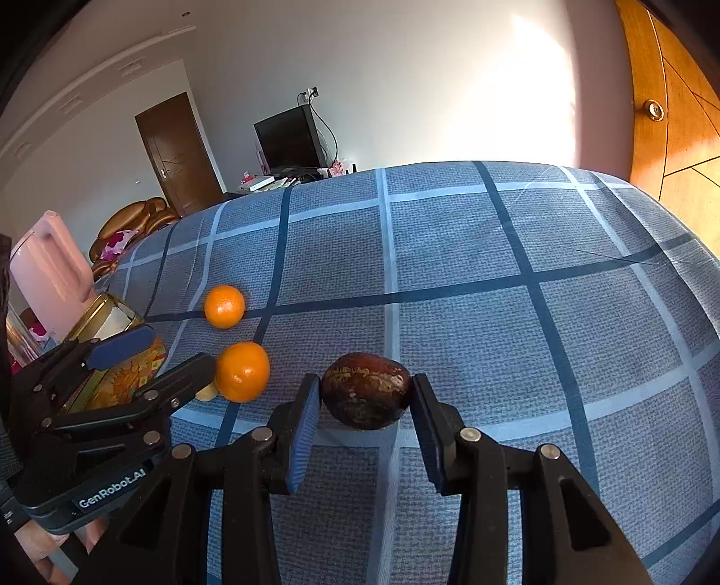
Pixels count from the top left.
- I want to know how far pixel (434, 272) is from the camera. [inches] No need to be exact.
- Approx. 8 inches.
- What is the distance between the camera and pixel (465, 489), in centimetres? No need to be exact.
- Approx. 6 centimetres.
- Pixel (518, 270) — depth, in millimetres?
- Approx. 179 millimetres.
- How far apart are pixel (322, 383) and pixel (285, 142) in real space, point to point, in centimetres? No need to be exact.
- Approx. 197 centimetres.
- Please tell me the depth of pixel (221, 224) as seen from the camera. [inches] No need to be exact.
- Approx. 12 inches.
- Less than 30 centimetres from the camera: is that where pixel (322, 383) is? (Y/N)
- Y.
